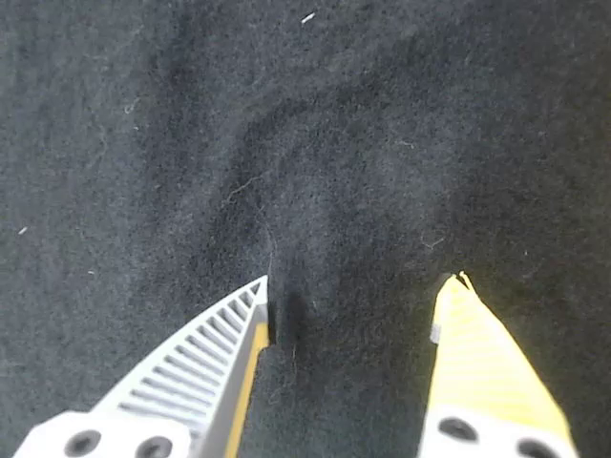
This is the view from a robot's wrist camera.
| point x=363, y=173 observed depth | 13 cm |
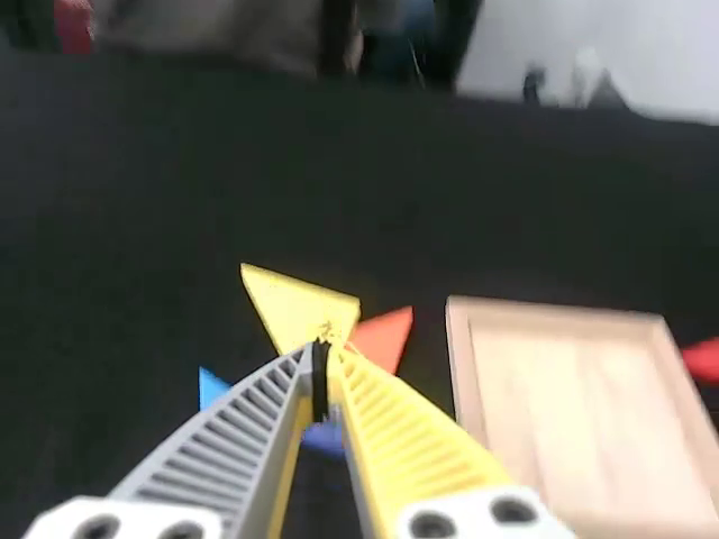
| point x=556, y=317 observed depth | 29 cm |
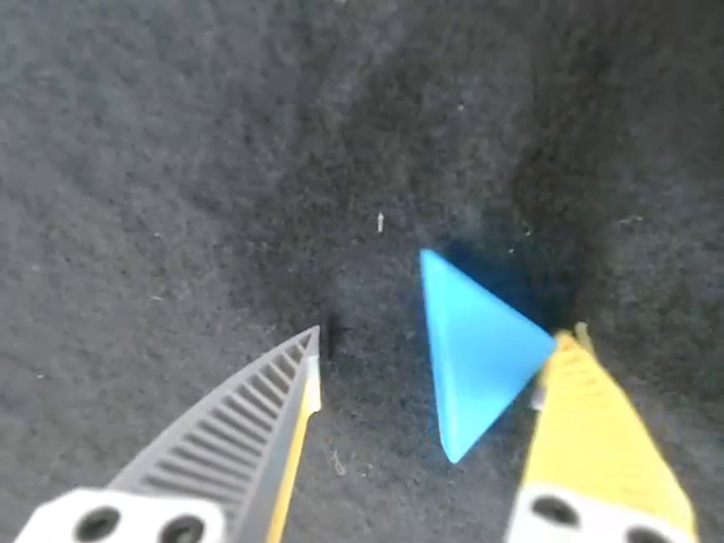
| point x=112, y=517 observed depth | 7 cm |
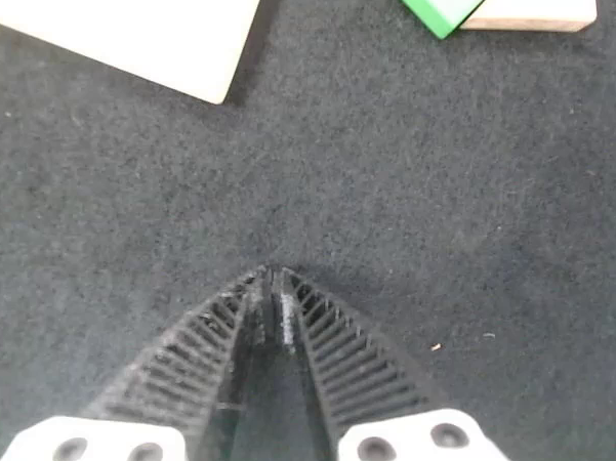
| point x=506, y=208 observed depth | 13 cm |
